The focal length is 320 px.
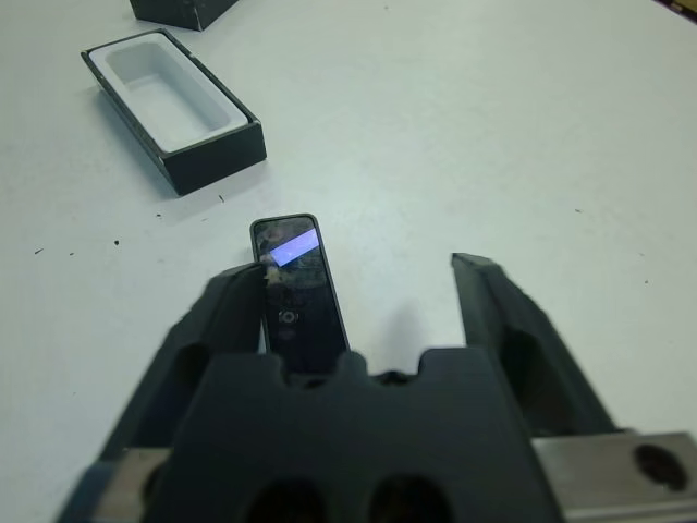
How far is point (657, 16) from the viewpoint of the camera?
370 mm

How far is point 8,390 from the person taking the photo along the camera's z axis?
4.13 inches

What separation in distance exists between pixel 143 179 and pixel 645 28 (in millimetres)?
519

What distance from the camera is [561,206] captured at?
18.3cm

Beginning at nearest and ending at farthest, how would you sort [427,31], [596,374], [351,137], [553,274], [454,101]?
[596,374]
[553,274]
[351,137]
[454,101]
[427,31]

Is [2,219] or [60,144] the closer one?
[2,219]

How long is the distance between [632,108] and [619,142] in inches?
2.26

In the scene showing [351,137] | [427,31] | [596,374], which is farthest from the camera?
[427,31]

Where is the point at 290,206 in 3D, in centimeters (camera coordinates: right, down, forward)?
(-3.4, -3.6, 15.9)

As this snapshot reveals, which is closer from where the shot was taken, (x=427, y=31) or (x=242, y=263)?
(x=242, y=263)

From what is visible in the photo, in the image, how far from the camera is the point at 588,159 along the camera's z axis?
208 millimetres

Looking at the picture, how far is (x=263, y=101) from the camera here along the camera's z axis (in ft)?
0.646

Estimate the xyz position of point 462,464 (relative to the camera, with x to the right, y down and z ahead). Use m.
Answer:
(0.014, 0.025, 0.044)

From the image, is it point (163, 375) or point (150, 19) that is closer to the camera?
point (163, 375)

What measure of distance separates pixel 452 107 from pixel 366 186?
100 millimetres

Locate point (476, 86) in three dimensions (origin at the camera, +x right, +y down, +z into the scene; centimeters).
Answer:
(8.5, -14.0, 23.4)

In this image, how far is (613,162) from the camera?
0.689 feet

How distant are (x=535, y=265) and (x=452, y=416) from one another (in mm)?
135

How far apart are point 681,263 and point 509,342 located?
0.173 meters

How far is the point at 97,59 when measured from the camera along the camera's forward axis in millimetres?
164

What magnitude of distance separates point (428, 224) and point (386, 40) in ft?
0.596

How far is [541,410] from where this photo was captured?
6.9cm

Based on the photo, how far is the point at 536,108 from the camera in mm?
230
